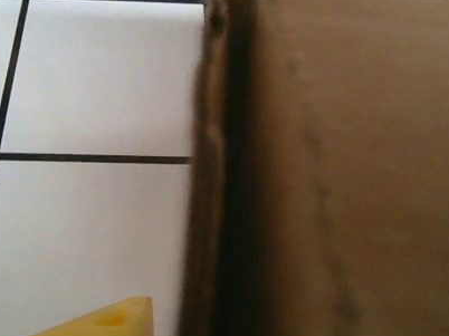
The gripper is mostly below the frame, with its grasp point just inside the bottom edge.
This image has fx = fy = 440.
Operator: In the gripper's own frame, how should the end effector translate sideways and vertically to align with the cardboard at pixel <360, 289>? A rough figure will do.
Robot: right 6cm; down 4cm
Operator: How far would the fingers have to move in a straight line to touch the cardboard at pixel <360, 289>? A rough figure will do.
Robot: approximately 9cm
